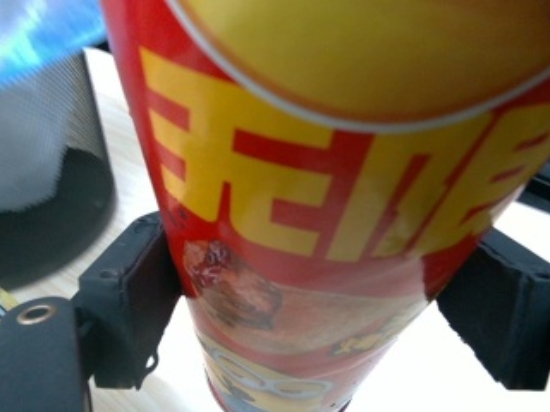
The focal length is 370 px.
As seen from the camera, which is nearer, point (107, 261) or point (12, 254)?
point (107, 261)

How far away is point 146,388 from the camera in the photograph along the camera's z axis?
0.256 meters

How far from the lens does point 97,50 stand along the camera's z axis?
635 millimetres

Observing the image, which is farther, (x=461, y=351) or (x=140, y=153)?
(x=140, y=153)

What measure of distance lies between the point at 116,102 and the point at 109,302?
0.519m

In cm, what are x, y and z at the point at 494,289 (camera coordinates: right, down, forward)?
(4.4, 1.7, 7.5)

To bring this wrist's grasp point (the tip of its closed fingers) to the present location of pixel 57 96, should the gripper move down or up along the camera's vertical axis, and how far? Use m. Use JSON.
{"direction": "up", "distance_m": 0.095}

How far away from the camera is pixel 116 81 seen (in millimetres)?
562

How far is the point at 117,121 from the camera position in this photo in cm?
48.6

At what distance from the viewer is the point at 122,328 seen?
0.224 feet

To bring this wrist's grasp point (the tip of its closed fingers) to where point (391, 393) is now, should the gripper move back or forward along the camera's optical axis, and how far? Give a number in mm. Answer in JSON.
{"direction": "forward", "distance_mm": 151}

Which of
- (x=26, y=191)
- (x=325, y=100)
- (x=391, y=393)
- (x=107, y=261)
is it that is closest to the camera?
(x=325, y=100)

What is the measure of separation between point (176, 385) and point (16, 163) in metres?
0.217

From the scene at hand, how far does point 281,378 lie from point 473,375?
0.254m

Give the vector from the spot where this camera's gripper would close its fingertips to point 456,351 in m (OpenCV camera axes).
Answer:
(0.133, 0.106, 0.177)

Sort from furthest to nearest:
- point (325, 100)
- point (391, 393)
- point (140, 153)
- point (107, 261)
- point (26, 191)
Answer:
point (140, 153)
point (26, 191)
point (391, 393)
point (107, 261)
point (325, 100)

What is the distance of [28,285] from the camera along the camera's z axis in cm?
30.5

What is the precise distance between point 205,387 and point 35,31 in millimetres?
242

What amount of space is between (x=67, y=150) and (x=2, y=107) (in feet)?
0.397

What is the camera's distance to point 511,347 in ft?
0.234

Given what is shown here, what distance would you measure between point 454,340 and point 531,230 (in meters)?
0.174

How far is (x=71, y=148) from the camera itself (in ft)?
1.255

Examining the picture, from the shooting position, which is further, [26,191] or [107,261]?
[26,191]

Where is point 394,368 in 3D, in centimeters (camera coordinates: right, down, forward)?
(8.9, 12.0, 27.7)

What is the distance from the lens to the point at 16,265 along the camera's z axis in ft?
0.988

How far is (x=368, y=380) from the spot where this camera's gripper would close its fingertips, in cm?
20.7

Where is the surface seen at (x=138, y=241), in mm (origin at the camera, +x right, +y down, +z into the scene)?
(-29, 7, 79)
